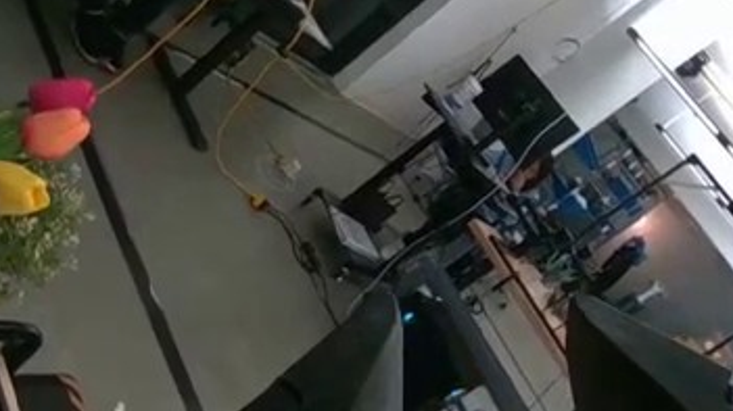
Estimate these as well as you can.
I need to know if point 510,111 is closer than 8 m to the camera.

yes

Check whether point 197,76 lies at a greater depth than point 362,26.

no

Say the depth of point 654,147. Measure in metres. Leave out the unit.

4.9

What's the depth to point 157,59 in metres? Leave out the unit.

3.5

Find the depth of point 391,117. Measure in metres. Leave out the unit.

5.9

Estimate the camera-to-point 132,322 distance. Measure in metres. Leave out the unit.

2.2

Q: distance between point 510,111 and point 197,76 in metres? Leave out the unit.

1.6

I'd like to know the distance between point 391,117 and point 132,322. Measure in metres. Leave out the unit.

4.0

